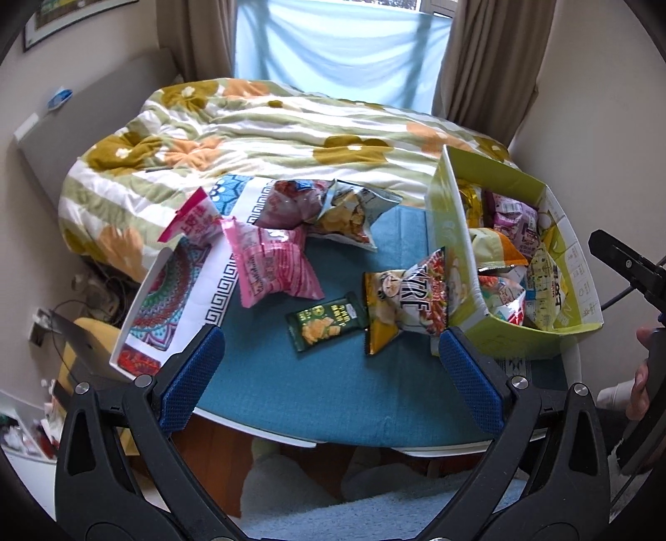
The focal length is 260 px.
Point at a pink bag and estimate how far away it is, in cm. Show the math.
Position in the image: (271, 259)
Opposite edges: (237, 267), (303, 250)
Apparent span = sqrt((303 - 237)^2 + (267 - 250)^2) = 68 px
Physical span ≈ 8.6 cm
Distance from the camera = focal length * physical span / apparent span = 260 * 8.6 / 68 = 32.9 cm
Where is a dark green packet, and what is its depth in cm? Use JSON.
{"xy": [327, 327], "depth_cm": 31.2}
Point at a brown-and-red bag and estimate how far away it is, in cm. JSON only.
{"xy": [410, 300], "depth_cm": 26.6}
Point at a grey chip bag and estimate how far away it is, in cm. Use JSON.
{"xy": [354, 210], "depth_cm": 33.3}
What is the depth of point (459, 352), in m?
0.088
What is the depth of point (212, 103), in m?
0.948
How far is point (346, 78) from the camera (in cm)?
124.5
